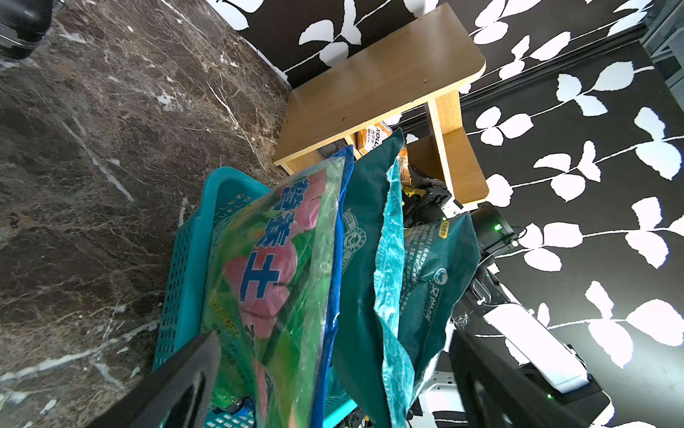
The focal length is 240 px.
What's the along-axis gap between the gripper tips and the green fertilizer bag near (442,251)? I need it in inches.
3.7 in
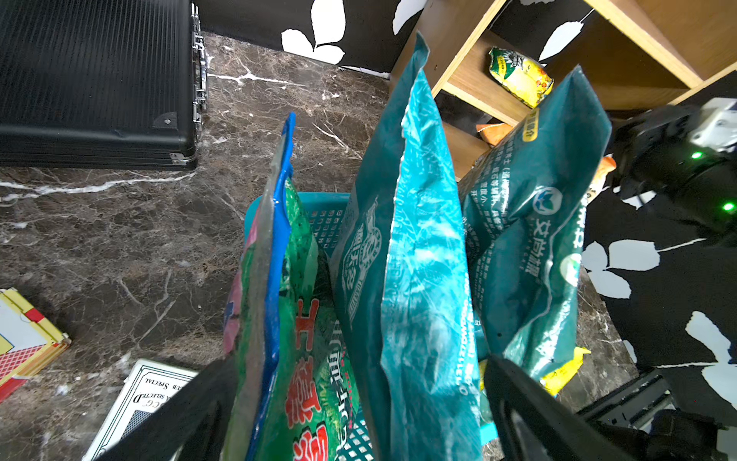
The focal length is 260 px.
What's the along-axis gap between the gripper tips and the teal bag near (397,263)? I need it in inches.
1.4 in
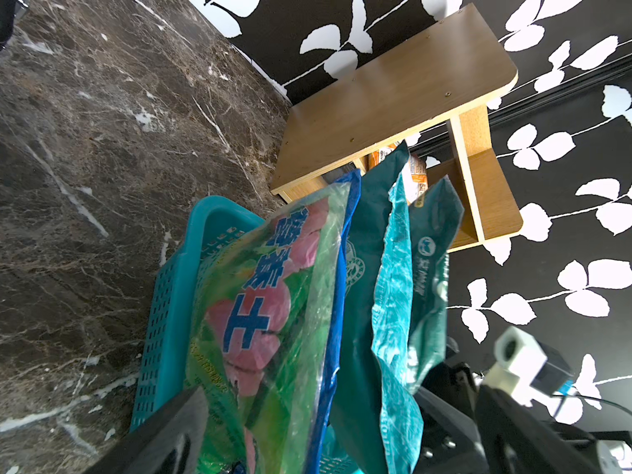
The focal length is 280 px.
What's the along-axis gap between the gripper tips and the blue perforated basket near (220,221)? I need it in inches.
6.7 in
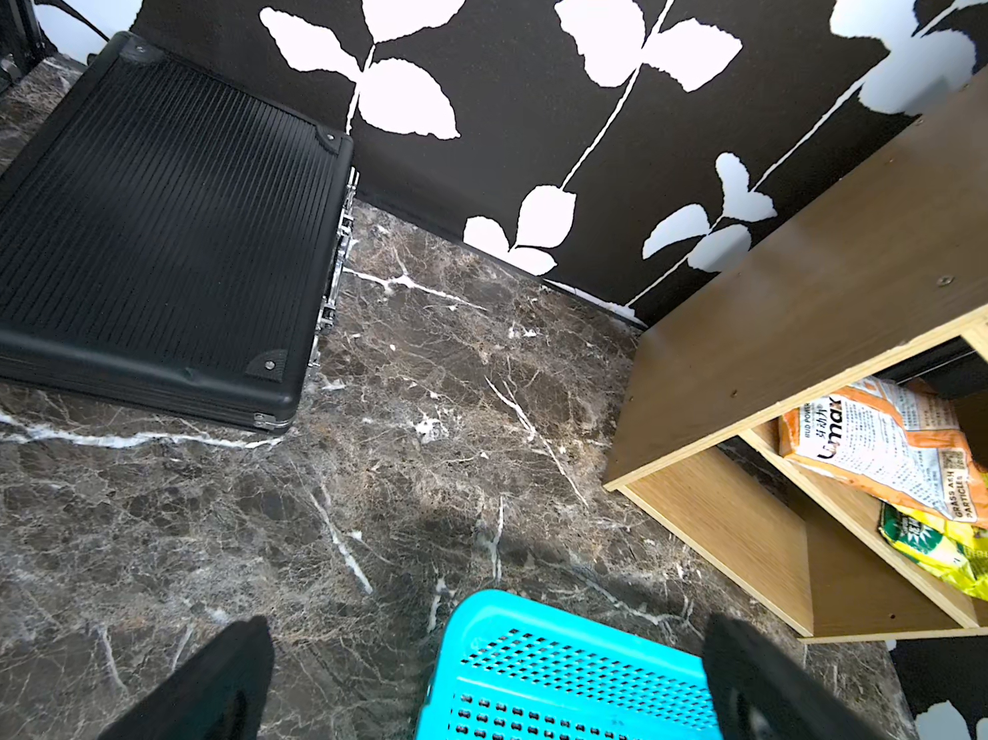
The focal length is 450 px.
What's the along-axis gap between the gripper tips and the blue perforated basket near (566,709)? I need it in inches.
5.8 in
